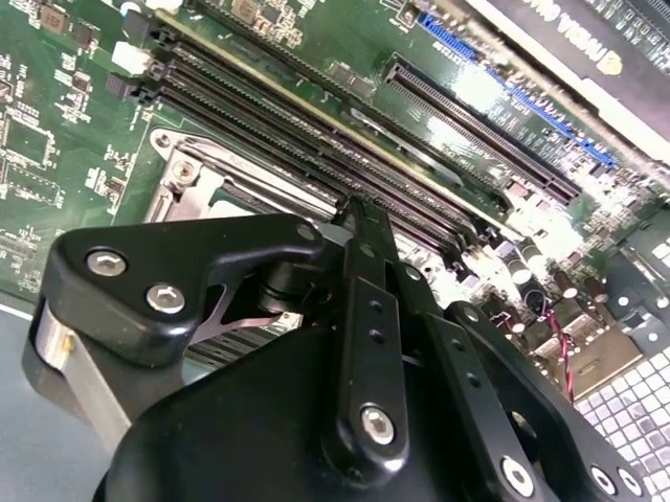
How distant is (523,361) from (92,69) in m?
0.169

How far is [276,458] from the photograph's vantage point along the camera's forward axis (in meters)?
0.060

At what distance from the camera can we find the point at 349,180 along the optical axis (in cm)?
17.0

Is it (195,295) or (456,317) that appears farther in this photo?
(456,317)

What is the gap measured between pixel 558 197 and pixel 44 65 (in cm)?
19.8

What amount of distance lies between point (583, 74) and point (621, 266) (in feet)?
0.468

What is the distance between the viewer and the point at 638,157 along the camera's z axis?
87 millimetres

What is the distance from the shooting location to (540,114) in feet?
0.506

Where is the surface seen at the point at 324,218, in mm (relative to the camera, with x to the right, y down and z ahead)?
(-4, -13, 178)

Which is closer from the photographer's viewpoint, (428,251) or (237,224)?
(237,224)

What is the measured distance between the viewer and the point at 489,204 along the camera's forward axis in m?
0.153

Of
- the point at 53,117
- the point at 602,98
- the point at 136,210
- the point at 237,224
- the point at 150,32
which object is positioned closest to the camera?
the point at 602,98

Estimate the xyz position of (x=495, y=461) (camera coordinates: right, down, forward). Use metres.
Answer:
(0.026, 0.034, 0.065)

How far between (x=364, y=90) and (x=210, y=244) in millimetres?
89

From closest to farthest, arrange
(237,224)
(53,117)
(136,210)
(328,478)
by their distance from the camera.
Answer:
(328,478) → (237,224) → (53,117) → (136,210)

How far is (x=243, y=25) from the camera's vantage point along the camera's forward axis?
0.137 m

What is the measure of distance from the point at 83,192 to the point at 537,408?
184mm

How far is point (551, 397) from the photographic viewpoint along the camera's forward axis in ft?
0.313

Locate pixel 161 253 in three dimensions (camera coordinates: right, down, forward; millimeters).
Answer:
(-35, 1, 83)

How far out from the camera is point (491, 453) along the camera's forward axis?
0.220 feet

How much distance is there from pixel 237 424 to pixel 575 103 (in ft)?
0.281

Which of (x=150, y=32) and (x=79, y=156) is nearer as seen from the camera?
(x=150, y=32)

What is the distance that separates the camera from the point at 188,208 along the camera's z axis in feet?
0.558
